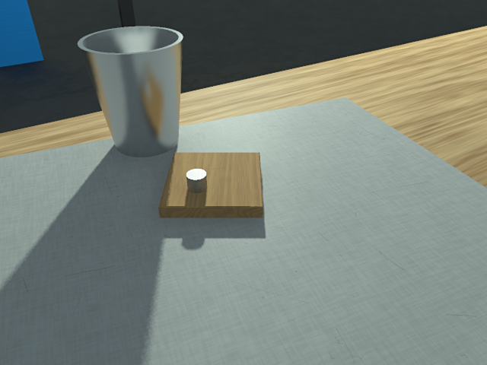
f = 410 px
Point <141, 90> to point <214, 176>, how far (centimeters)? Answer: 7 centimeters.
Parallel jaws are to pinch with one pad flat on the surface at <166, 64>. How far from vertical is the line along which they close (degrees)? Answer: 82 deg.
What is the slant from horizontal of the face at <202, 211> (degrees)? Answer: 88 deg.
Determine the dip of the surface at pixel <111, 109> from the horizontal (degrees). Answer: 82 deg.
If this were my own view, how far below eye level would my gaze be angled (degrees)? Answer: 34 deg.
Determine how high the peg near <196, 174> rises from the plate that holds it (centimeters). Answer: 1 centimeter.
